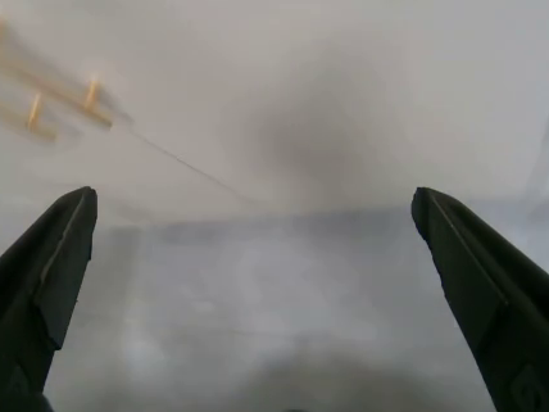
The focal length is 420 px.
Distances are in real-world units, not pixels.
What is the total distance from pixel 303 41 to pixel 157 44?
4.19 inches

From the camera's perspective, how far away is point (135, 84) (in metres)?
0.347

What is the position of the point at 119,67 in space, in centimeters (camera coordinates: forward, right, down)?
(32.6, -12.4, -11.1)

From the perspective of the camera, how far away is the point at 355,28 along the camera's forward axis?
287mm

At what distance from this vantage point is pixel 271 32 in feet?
0.954

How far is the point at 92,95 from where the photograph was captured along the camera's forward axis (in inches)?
14.35

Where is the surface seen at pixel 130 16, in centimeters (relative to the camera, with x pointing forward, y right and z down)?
(27.5, -9.7, -12.9)

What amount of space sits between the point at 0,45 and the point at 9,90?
6.5 centimetres

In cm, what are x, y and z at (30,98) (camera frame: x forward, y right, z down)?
(36.7, -22.6, -10.0)

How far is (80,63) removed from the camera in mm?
323

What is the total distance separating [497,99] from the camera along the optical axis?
36.3 centimetres

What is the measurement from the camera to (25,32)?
0.288m

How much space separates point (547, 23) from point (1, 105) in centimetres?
44.5

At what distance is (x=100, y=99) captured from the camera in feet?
1.210

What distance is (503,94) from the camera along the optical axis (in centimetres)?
35.7
